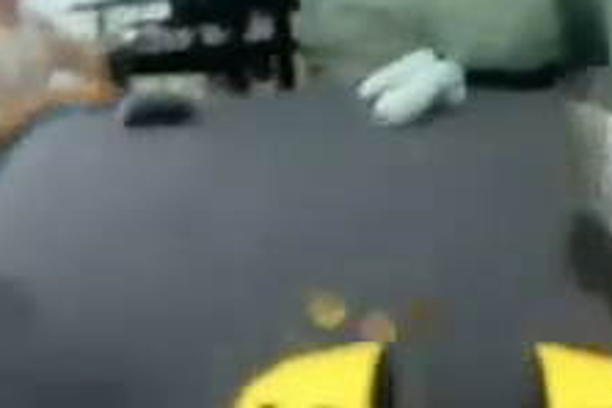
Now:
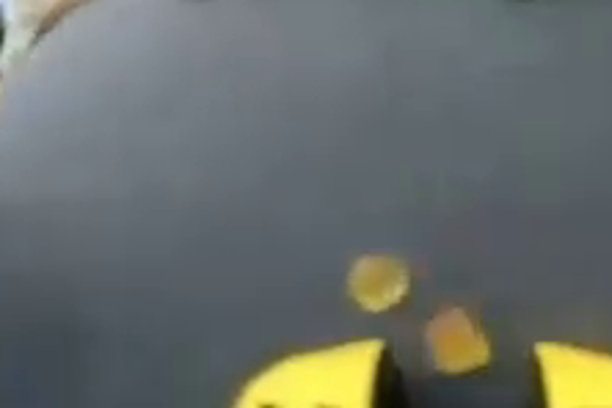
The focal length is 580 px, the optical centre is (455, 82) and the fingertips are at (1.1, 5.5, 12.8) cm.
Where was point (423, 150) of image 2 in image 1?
[342, 240]
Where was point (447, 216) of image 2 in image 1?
[364, 276]
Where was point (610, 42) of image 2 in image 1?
[483, 154]
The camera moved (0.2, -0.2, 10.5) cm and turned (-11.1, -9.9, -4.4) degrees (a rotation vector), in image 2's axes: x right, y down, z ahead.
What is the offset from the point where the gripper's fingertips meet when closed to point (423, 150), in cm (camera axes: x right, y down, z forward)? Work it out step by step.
Match in image 1: (342, 240)
Lens distortion: too large to triangulate
Depth ≈ 23.0 cm
Right of the camera = (x - centre x) · depth / focal length = (423 - 455) · 23.0 / 580 = -1.3 cm
Down from the camera = (y - centre y) · depth / focal length = (150 - 82) · 23.0 / 580 = 2.7 cm
From the fingertips = (right, down, depth) - fingertips = (-1.3, 2.7, 23.0) - (1.1, 5.5, 12.8) = (-2.4, -2.8, 10.2) cm
Between the fingers? no
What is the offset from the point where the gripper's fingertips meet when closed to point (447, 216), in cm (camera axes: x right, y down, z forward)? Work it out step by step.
Match in image 1: (364, 276)
Lens distortion: too large to triangulate
Depth ≈ 18.5 cm
Right of the camera = (x - centre x) · depth / focal length = (447 - 455) · 18.5 / 580 = -0.3 cm
Down from the camera = (y - centre y) · depth / focal length = (216 - 82) · 18.5 / 580 = 4.3 cm
From the fingertips = (right, down, depth) - fingertips = (-0.3, 4.3, 18.5) - (1.1, 5.5, 12.8) = (-1.4, -1.2, 5.7) cm
Between the fingers? no
